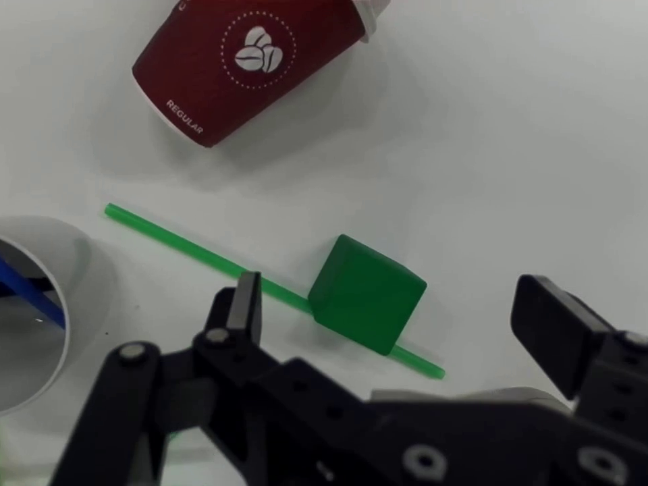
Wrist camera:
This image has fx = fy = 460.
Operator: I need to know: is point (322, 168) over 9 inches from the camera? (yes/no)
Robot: Yes.
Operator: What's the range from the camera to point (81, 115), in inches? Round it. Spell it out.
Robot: Eleven inches.
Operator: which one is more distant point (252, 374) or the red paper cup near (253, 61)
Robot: The red paper cup near (253, 61).
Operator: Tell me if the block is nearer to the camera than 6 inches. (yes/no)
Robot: No.
